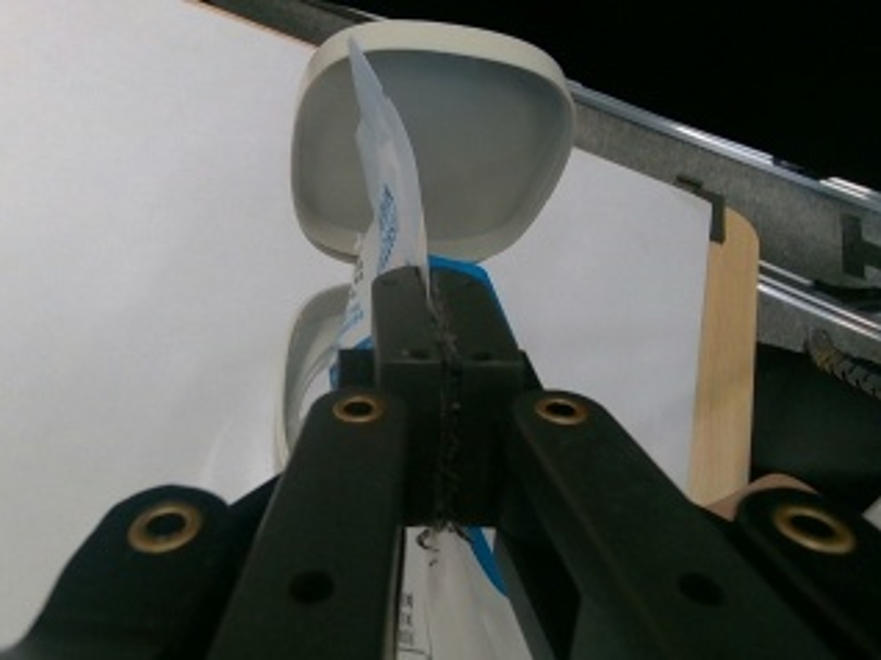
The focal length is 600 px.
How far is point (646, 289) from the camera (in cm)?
35.7
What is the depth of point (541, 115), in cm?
15.5
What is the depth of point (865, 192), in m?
1.37
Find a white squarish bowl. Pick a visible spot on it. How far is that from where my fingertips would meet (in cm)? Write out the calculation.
Where the fingertips would meet: pixel (438, 343), depth ≈ 11.2 cm
White squarish bowl: pixel (436, 131), depth ≈ 16.2 cm
Forward = object depth - fingertip depth = 16.2 - 11.2 = 5.0 cm
Right of the fingertips ≈ 0.4 cm
Down from the fingertips ≈ -5.6 cm
Distance = sqrt(forward^2 + right^2 + down^2) = sqrt(5.0^2 + 0.4^2 + (-5.6)^2) = 7.5 cm
